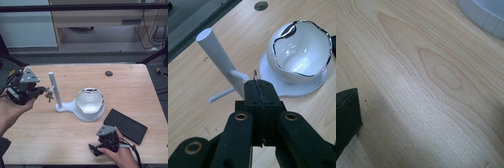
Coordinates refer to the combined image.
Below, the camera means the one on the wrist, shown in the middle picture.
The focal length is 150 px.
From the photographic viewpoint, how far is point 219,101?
1.325ft

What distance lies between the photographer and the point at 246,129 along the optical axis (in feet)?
0.209

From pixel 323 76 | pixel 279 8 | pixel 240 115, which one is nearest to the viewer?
pixel 240 115

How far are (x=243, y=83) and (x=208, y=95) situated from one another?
215mm

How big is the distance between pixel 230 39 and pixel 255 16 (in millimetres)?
120

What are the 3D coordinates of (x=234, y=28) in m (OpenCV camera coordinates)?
(-0.061, -0.188, 0.511)

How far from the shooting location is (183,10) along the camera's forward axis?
158.5 centimetres

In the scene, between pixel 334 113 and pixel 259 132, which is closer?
pixel 259 132

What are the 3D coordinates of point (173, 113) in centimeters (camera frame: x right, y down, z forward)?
(-22.4, 8.4, 41.5)

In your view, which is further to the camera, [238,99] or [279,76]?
[238,99]

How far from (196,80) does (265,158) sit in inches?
11.28

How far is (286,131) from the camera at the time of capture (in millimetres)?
65

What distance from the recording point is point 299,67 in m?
0.390

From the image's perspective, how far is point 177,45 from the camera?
137.3 cm

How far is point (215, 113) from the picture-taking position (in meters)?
0.392

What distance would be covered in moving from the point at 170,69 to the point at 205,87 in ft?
0.523

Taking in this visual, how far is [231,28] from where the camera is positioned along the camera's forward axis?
1.683ft
